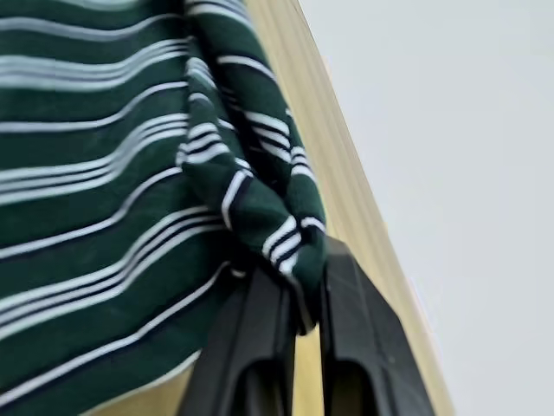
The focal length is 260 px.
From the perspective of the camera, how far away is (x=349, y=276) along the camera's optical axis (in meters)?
0.07

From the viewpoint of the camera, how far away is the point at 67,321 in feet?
0.36

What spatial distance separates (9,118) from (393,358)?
16.7 centimetres

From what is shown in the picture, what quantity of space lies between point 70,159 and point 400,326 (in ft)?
0.47

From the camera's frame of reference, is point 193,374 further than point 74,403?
No

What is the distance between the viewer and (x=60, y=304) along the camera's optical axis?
11.1 centimetres

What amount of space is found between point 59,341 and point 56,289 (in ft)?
0.07

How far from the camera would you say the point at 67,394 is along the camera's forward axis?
0.11m

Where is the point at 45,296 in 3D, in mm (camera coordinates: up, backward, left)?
(-32, -110, 99)

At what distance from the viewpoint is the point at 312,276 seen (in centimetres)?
6.6

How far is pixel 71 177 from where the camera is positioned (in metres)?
0.12

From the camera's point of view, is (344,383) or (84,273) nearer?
(344,383)

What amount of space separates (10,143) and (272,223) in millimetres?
125

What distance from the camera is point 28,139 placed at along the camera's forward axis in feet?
0.37

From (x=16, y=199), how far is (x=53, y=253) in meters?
0.03

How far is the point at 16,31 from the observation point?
110 millimetres

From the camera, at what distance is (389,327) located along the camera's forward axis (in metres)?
0.06

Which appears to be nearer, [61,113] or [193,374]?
[193,374]

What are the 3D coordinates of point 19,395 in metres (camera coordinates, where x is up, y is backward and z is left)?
(-0.069, -0.099, 0.103)

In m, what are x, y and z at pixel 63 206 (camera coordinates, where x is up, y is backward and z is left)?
(0.006, -0.115, 0.096)
